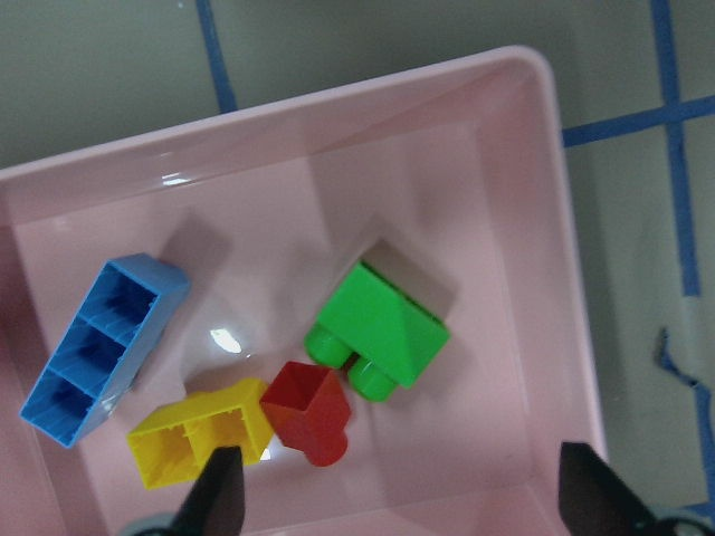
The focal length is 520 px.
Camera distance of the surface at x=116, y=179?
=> 246 mm
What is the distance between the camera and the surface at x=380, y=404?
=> 313 mm
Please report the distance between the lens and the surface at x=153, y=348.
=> 305 mm
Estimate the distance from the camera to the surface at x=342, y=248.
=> 300 mm
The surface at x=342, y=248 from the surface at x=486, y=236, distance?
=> 83 mm
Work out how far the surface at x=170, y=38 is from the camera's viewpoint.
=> 288 mm
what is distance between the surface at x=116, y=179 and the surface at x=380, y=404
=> 191 mm
